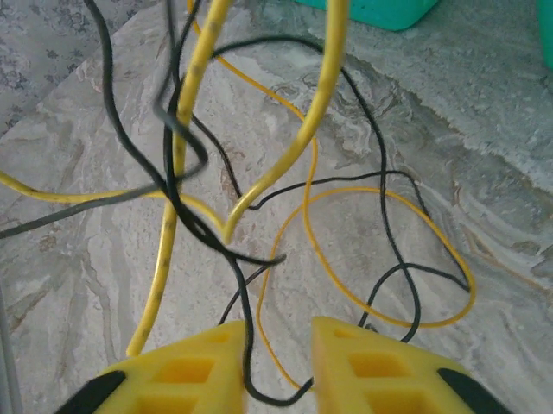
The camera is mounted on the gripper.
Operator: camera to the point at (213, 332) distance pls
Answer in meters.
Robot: Somewhere near 0.082 m.
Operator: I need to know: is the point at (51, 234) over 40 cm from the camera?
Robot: Nope.
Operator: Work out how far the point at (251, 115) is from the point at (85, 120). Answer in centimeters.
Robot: Around 21.0 cm.
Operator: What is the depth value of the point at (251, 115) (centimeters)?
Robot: 25.9 cm.
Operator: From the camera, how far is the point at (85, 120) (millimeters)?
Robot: The camera is 358 mm from the point at (85, 120).
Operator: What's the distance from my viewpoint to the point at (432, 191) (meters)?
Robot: I'd estimate 0.177 m.
